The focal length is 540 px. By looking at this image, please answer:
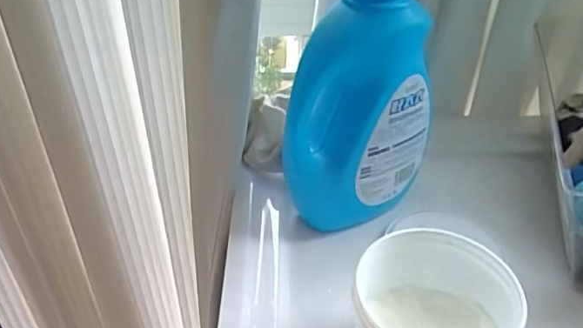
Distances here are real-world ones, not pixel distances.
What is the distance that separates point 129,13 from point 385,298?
0.375 metres

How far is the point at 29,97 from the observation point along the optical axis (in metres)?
0.602

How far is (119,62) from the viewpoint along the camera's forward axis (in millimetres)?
592

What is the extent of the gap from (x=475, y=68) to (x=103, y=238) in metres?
0.556

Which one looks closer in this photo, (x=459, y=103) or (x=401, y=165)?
(x=401, y=165)

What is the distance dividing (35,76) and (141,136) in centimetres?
13.0

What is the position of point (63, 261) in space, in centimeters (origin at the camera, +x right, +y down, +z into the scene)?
(-30.3, 13.0, 71.7)

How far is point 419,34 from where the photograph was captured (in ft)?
1.702

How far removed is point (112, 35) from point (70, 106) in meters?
0.101

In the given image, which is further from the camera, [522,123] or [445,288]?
[522,123]

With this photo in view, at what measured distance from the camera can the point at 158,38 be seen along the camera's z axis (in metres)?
0.547

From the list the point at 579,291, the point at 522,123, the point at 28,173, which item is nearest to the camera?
the point at 579,291

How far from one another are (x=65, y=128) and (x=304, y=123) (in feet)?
0.958

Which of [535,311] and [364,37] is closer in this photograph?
[364,37]

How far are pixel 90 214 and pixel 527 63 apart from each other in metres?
0.619

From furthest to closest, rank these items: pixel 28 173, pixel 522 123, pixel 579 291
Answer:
pixel 522 123
pixel 28 173
pixel 579 291

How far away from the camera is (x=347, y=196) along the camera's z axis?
1.859 ft

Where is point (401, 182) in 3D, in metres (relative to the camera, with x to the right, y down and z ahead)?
(0.122, 0.020, 0.589)

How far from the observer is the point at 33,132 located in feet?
2.059

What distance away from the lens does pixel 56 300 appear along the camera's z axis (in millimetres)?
751

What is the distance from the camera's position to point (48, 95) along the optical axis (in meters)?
0.603

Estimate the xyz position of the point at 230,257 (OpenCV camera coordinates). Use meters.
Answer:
(-0.072, 0.112, 0.635)

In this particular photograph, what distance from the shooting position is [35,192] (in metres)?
0.667
